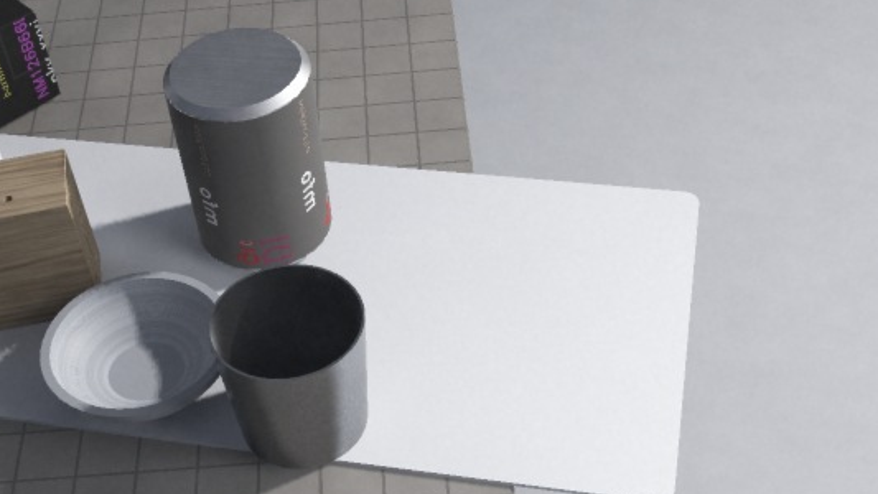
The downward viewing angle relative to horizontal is 44°.
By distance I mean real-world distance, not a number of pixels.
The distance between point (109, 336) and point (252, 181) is 11.0 cm.
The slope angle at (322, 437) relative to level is 86°.
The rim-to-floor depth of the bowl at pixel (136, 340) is 2.3 cm.
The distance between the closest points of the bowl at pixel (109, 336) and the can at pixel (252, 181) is 3.2 cm.
